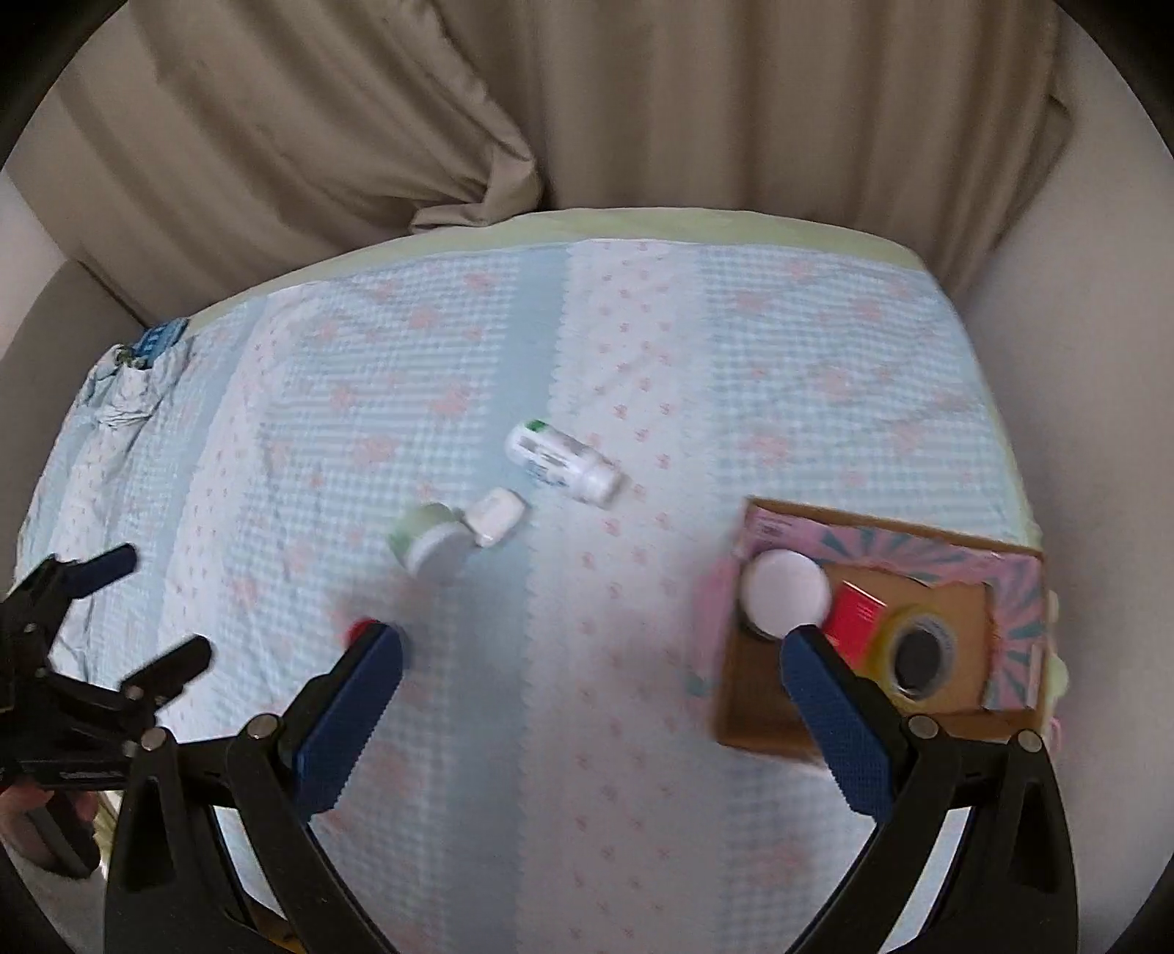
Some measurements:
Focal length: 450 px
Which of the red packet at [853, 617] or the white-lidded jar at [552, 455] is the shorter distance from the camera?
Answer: the red packet
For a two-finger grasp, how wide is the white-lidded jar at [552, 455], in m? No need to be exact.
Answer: 0.05 metres
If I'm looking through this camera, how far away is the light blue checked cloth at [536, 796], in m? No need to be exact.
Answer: 0.32 metres
